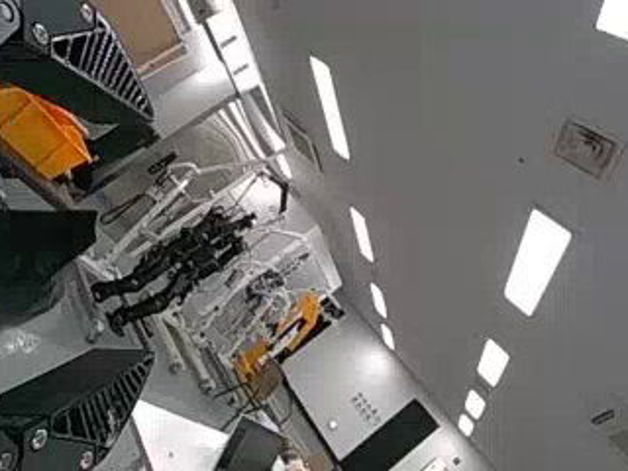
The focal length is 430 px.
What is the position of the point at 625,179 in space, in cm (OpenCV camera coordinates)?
(146.0, -26.3, 200.7)

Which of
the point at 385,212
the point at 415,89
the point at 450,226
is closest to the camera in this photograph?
the point at 415,89

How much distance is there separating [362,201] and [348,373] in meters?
4.353

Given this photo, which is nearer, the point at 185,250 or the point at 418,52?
the point at 418,52

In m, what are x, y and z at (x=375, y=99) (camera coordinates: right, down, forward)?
(0.518, -1.151, 3.591)

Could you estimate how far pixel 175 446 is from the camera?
3.613ft

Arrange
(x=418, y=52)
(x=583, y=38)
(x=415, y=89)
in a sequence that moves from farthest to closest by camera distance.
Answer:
1. (x=415, y=89)
2. (x=418, y=52)
3. (x=583, y=38)

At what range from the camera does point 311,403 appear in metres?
8.202

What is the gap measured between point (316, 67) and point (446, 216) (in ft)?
6.211

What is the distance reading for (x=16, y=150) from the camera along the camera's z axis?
1.335 metres

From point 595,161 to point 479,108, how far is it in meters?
0.739

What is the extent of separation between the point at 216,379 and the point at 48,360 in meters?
2.808

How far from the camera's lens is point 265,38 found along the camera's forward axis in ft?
15.902

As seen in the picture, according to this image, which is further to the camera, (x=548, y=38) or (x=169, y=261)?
(x=169, y=261)

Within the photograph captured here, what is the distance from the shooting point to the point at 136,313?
10.762ft

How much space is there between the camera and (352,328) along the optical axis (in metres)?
8.668

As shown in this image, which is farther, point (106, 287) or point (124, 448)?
point (106, 287)

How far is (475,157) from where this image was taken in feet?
9.505

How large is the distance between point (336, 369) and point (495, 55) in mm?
7164

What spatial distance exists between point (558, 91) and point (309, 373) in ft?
23.975

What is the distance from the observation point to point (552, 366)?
3.772 m

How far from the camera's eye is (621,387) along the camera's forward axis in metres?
3.070

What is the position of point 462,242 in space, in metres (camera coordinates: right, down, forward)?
(1.317, 0.061, 3.815)
